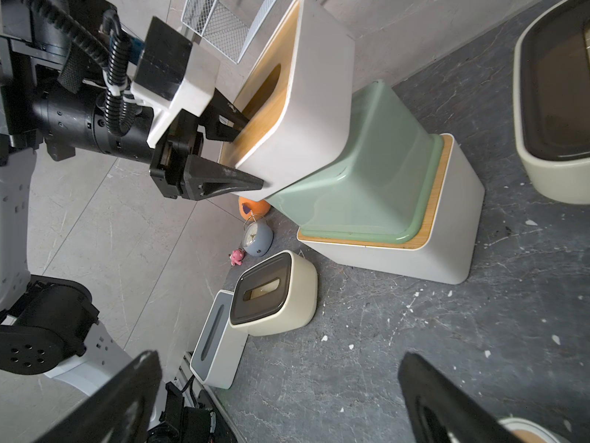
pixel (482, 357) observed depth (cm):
25
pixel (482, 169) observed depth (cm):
32
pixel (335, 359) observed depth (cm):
36
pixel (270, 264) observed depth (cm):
48
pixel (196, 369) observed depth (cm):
54
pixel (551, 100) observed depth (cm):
23
